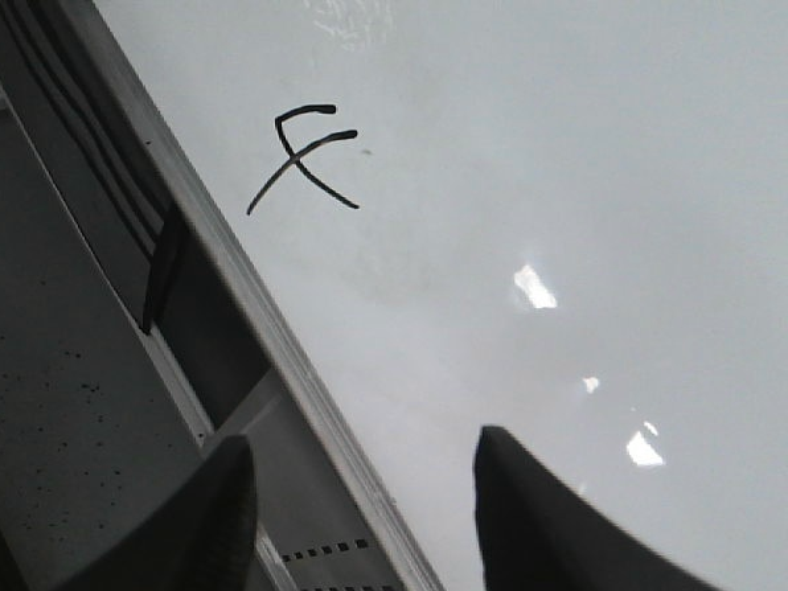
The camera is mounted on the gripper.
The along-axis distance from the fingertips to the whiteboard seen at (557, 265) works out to 19.3 centimetres.
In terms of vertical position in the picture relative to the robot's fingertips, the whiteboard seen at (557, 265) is further up.
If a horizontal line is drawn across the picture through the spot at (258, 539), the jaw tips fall above it.
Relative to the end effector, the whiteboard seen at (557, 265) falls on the right.
